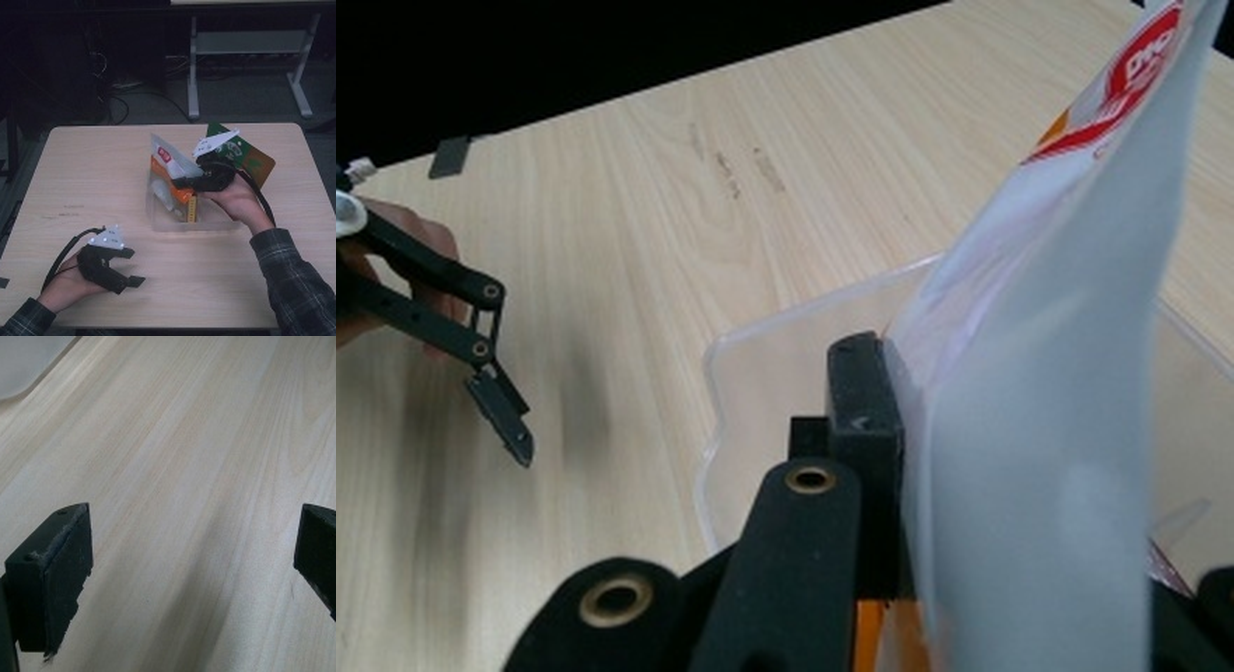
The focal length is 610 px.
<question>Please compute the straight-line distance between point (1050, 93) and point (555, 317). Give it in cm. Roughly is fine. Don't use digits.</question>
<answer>thirty-four centimetres</answer>
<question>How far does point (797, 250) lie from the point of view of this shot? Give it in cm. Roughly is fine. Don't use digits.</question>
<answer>thirty-four centimetres</answer>
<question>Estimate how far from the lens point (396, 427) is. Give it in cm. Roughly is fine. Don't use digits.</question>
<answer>thirty centimetres</answer>
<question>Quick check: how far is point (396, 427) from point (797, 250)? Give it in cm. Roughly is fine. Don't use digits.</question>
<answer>twenty-two centimetres</answer>
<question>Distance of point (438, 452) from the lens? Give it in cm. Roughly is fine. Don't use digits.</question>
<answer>twenty-nine centimetres</answer>
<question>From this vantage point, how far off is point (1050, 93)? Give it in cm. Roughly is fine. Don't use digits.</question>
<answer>forty centimetres</answer>
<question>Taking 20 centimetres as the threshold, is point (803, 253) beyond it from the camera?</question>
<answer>yes</answer>
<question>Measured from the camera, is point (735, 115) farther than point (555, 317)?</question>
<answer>yes</answer>
